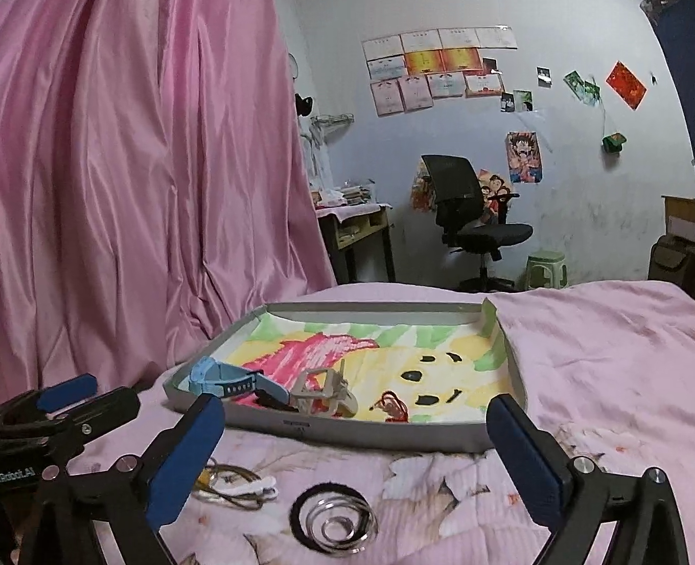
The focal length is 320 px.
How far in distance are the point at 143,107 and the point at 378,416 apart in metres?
0.847

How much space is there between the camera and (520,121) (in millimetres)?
1750

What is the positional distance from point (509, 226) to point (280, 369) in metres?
1.799

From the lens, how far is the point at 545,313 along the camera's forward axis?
445 millimetres

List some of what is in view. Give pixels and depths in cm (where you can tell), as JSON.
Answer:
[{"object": "red cord bracelet", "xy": [393, 404]}, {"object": "pink curtain", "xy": [119, 167], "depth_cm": 54.3}, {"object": "black hair clip", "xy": [276, 401], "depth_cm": 29.2}]

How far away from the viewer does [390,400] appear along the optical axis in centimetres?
28.2

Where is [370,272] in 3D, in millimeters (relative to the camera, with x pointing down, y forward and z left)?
(-73, 2351, -174)

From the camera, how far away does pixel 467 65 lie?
175.2 centimetres

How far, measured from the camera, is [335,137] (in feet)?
7.240

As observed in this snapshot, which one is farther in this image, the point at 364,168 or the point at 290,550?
the point at 364,168

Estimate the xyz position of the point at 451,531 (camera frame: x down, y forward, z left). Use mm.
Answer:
(150, 139, -64)

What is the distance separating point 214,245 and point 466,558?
1.039 metres

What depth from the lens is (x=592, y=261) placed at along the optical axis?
70.86 inches

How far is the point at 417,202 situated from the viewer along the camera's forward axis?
7.059 ft

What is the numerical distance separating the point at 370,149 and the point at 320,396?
219.3cm

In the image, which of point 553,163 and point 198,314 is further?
point 553,163

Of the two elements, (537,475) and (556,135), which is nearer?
(537,475)

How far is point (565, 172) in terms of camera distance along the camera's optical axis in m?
1.728
